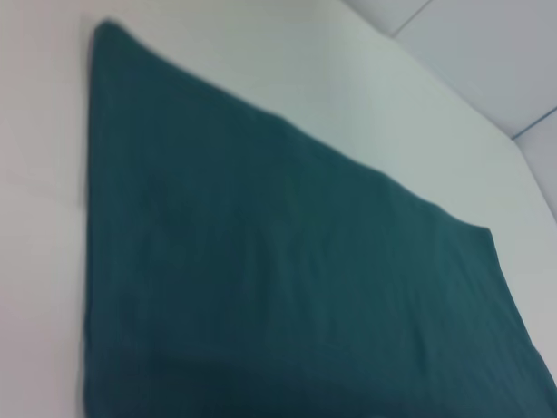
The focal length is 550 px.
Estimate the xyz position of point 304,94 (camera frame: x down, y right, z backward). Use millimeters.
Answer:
(-115, 26, -559)

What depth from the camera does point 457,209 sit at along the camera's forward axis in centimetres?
67.6

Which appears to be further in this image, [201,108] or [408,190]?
[408,190]

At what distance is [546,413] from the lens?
0.530 metres

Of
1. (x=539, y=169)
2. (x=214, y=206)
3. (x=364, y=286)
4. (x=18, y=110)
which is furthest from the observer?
(x=539, y=169)

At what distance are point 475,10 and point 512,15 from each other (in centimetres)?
6.0

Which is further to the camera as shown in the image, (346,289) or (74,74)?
(346,289)

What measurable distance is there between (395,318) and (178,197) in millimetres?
211

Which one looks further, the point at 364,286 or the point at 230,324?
the point at 364,286

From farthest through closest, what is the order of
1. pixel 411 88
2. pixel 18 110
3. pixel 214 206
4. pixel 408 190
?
1. pixel 411 88
2. pixel 408 190
3. pixel 214 206
4. pixel 18 110

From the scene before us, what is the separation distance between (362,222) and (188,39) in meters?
0.217

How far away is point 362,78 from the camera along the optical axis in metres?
0.693

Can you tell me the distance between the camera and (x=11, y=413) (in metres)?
0.222

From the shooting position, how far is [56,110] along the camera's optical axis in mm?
324

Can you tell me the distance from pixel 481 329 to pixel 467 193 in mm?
242

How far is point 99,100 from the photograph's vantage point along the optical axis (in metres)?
0.349

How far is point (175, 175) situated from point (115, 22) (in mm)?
128

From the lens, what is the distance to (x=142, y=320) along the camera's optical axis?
0.928 feet

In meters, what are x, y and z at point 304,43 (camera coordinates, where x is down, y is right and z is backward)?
(-0.186, 0.029, -0.626)

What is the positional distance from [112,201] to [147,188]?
2.9 centimetres

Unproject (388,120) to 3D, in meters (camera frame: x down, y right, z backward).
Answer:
(-0.109, 0.135, -0.679)

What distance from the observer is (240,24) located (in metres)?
0.544

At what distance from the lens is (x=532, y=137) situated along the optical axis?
103.9 centimetres
